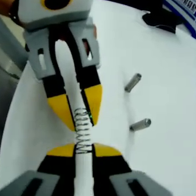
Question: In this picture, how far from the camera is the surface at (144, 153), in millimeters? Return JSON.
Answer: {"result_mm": 215}

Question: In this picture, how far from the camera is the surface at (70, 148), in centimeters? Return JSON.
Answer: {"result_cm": 9.2}

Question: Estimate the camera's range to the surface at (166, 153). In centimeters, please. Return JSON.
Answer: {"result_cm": 22.4}

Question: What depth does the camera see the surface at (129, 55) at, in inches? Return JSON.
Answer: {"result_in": 12.5}

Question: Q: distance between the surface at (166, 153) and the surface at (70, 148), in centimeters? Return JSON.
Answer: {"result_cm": 24.4}

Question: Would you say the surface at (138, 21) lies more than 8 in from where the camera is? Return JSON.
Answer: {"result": true}

